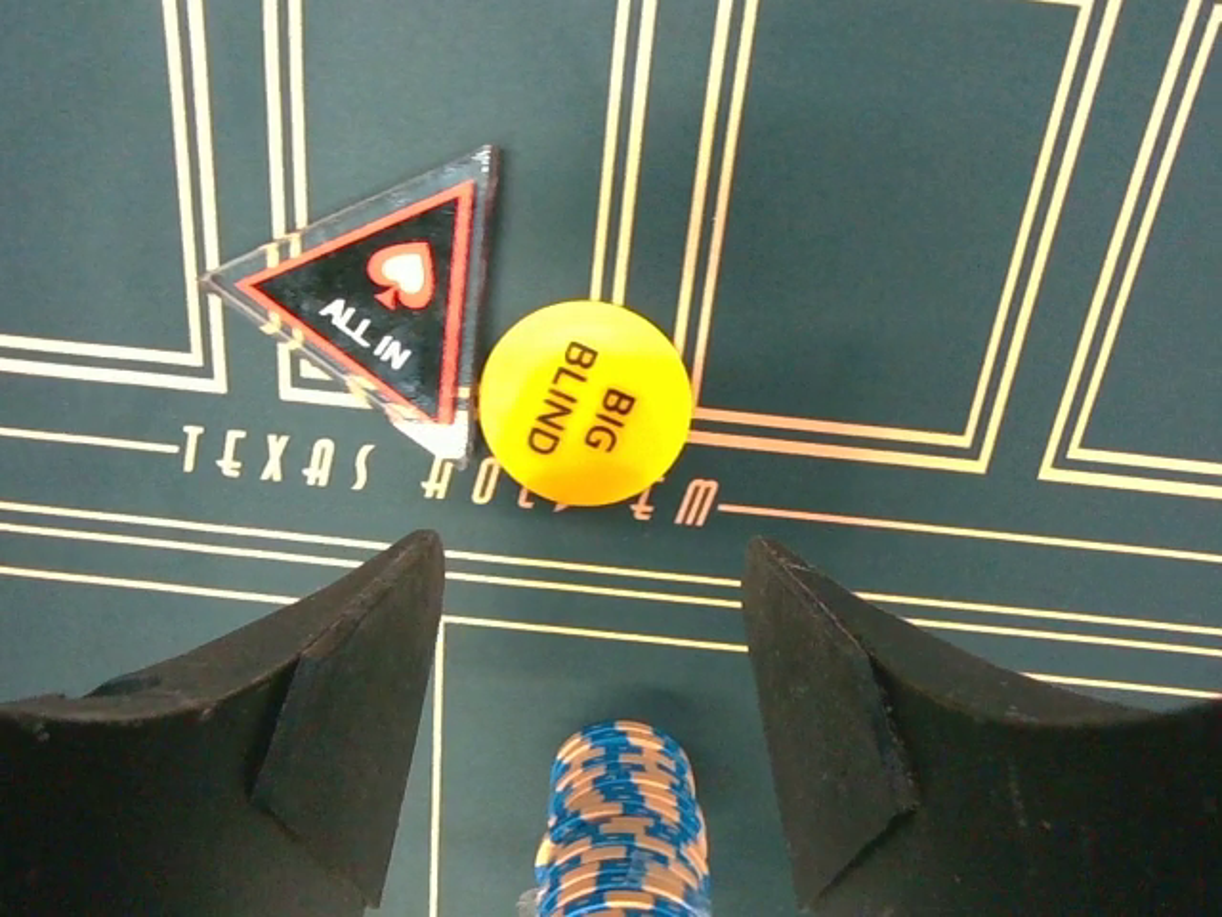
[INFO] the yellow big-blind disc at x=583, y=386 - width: 0.049m
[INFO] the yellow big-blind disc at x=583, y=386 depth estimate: 0.171m
